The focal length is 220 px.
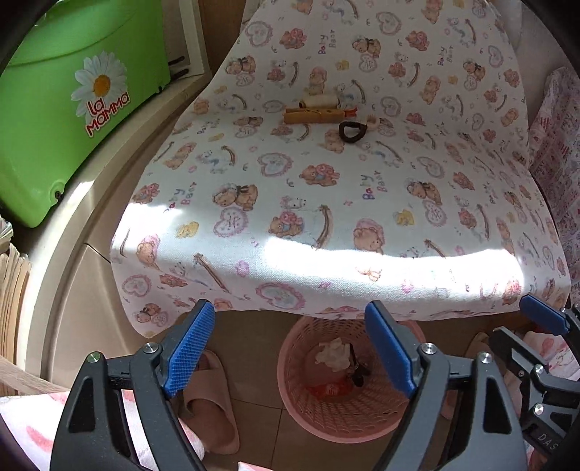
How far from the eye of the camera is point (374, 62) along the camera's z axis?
0.209 meters

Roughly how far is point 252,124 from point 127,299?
251 mm

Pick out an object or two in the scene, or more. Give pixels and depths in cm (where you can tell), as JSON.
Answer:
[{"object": "green tub", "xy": [71, 108]}, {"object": "pink perforated basket", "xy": [327, 413], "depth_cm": 32.1}, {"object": "bear-print cloth", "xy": [327, 203], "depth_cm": 17.0}, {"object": "red wrapper", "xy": [329, 389], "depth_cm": 40.4}, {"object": "crumpled white tissue", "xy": [331, 352], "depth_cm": 47.4}]

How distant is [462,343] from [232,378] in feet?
2.118

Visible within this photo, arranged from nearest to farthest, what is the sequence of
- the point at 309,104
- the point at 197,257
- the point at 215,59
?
1. the point at 197,257
2. the point at 309,104
3. the point at 215,59

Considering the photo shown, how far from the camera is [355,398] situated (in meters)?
0.398

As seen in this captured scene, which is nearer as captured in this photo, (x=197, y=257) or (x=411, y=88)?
(x=197, y=257)

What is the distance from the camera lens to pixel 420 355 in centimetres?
6.3

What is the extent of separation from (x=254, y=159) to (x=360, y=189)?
4.05 inches

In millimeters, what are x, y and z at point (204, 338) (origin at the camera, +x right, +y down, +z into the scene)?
(-40, 47, 94)

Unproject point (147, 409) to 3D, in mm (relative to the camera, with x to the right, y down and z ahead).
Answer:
(-40, 47, 40)

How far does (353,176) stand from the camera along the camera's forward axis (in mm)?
186

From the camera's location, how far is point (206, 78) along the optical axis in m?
0.366

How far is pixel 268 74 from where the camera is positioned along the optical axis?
9.13 inches

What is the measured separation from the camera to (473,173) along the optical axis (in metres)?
0.197

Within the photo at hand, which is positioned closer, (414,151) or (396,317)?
(396,317)

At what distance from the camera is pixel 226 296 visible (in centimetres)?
16.5

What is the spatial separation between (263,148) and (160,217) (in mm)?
122
